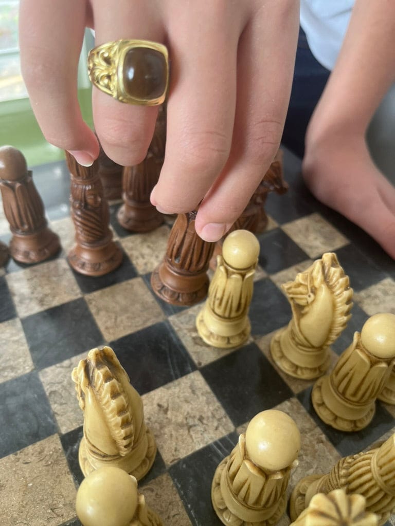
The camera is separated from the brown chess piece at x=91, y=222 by 31.5 centimeters.
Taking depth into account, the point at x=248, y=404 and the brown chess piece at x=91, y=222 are 12.1 centimeters apart.
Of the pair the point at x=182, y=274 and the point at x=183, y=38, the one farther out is the point at x=182, y=274.
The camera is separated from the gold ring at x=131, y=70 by 17.7 centimeters.
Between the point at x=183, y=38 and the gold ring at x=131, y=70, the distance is 1.8 centimeters.
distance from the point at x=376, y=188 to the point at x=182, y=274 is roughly 13.8 centimeters
